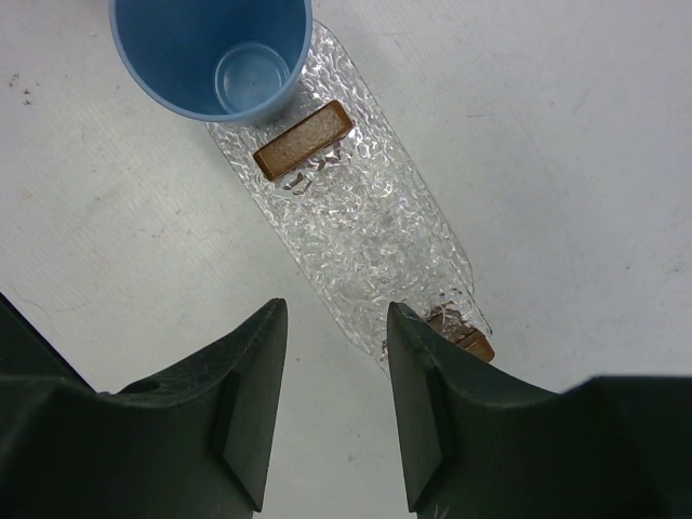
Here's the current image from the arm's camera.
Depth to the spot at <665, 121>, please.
0.337 metres
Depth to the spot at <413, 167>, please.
0.329 metres
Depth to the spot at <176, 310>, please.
0.338 metres
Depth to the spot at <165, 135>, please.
0.315 metres
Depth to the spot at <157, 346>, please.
0.341 metres
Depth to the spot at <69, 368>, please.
0.340 metres
